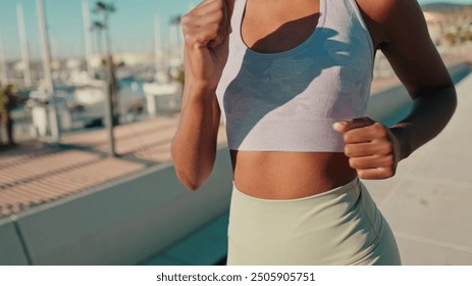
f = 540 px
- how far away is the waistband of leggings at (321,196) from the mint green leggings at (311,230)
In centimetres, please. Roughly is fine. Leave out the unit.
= 7
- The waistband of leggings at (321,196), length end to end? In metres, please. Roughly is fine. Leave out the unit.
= 0.26
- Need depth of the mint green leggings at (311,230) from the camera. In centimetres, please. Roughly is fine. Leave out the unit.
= 110
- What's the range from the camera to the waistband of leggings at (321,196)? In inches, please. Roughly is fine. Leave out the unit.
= 43
